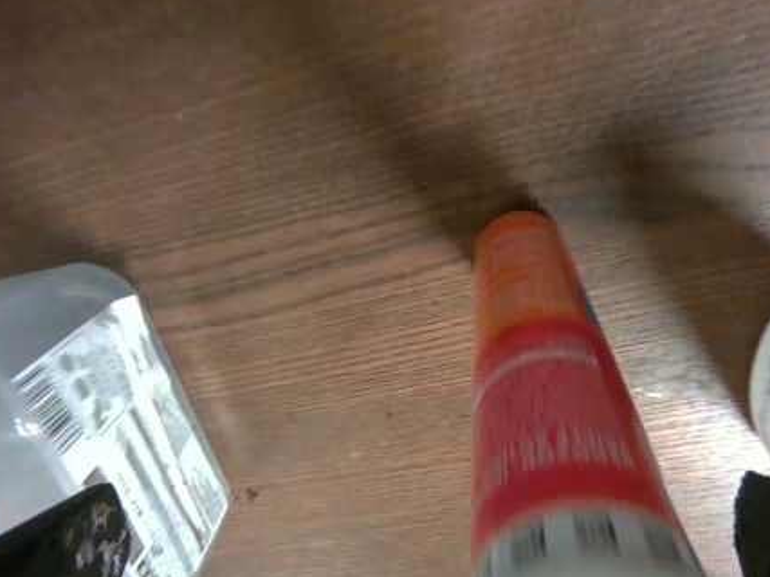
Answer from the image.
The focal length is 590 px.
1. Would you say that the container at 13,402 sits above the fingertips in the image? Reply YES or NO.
YES.
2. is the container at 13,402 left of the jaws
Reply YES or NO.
YES.
